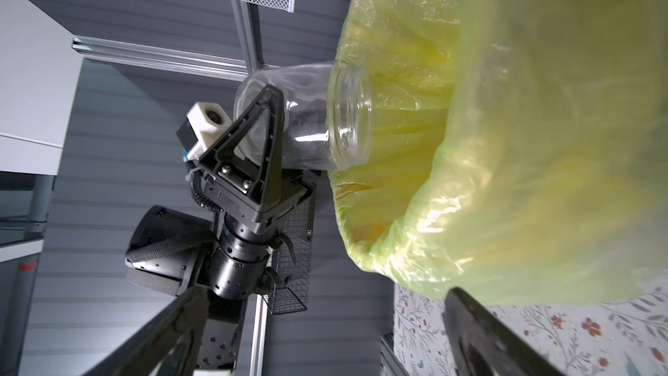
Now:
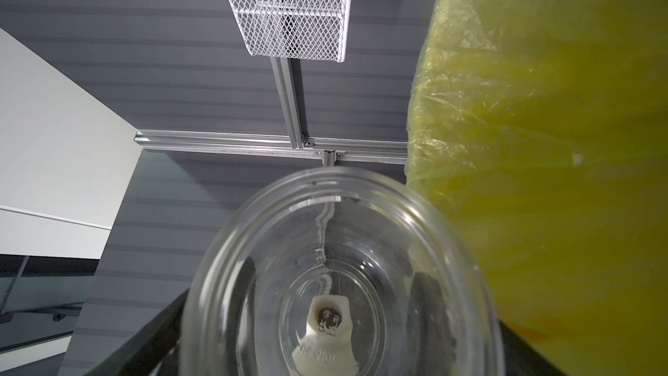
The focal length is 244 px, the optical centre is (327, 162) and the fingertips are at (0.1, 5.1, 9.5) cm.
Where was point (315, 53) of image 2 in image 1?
[270, 3]
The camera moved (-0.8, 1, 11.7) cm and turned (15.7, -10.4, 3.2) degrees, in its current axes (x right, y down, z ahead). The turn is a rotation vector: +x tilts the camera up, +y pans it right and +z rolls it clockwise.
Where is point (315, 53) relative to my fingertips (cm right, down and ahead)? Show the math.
Match in image 1: (270, 3)
Lens distortion: small, but non-square pixels can throw off triangulation
Estimated depth ≈ 26.2 cm
Right of the camera ≈ -1.2 cm
Down from the camera ≈ -10.9 cm
From the fingertips = (right, down, depth) − fingertips = (-1.2, -10.9, 26.2) − (0.1, 5.1, 9.5) = (-1.3, -16.0, 16.7) cm
Between the fingers? no
